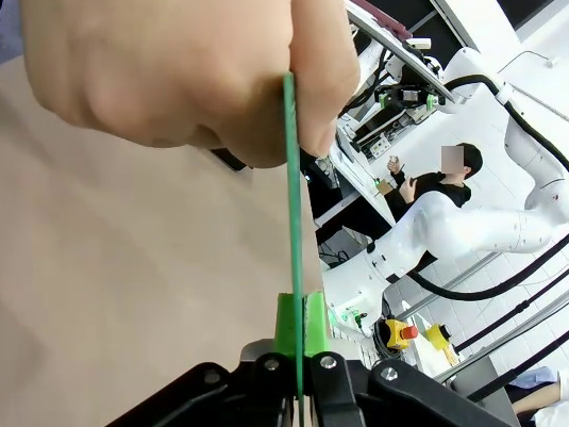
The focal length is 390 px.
Depth estimate for point x=310, y=354, please.
0.11 m or so.
Point x=541, y=45 or point x=83, y=389: which one is nearer the camera?
Point x=83, y=389, I think.
Point x=310, y=354 to point x=211, y=163, how far?
That's roughly 0.54 m.
From where this photo was taken, how far away is point x=341, y=291?
I'd say 0.92 m.
How far away from the viewer does point x=178, y=305 sit?
Roughly 0.37 m from the viewpoint.
Say which is nearer to the lens: point x=559, y=210 or point x=211, y=163.
I'd say point x=211, y=163.
